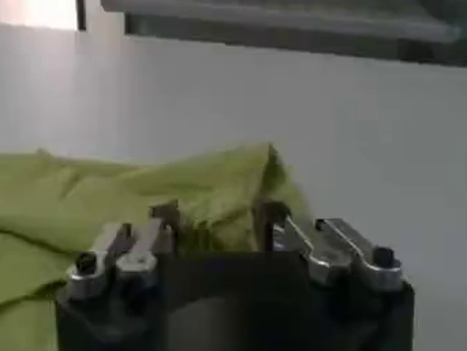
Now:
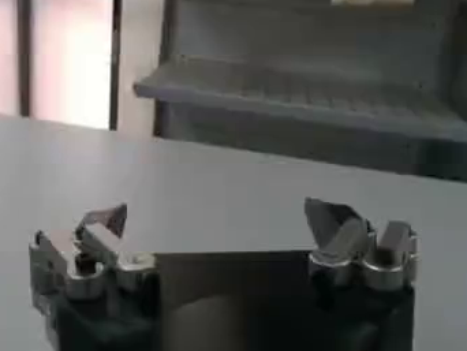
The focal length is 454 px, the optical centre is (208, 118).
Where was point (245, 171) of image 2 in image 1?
[227, 63]
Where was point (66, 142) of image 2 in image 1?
[32, 44]
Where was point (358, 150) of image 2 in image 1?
hidden
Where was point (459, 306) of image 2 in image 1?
[456, 169]
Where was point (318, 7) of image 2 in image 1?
out of view
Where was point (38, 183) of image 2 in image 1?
[6, 81]
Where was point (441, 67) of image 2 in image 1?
out of view
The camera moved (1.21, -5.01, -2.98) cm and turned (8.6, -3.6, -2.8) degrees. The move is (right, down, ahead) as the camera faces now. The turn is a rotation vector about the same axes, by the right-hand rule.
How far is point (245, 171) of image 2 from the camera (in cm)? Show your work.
In image 1: (227, 63)
Lens distortion: small
Without the rotation = (227, 63) rotated by (-8.6, 3.6, 2.8) degrees = (257, 133)
Shift in y = 133 − 171 = -38 px
Pixels from centre = 133 − 118 = 15 px
Depth = (focal length × move down − pixels from centre × move ahead) ÷ shift = (454 × (-5.01) − 15 × (-2.98)) ÷ (-38) = (-2274.54 − (-44.7)) ÷ (-38) = -2229.84 ÷ (-38) = 58.7 cm
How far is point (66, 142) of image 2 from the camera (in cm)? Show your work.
In image 1: (32, 44)
Lens distortion: small
Without the rotation = (32, 44) rotated by (-8.6, 3.6, 2.8) degrees = (68, 106)
Shift in y = 106 − 142 = -36 px
Pixels from centre = 106 − 118 = -12 px
Depth = (focal length × move down − pixels from centre × move ahead) ÷ shift = (454 × (-5.01) − (-12) × (-2.98)) ÷ (-36) = (-2274.54 − 35.76) ÷ (-36) = -2310.3 ÷ (-36) = 64.2 cm
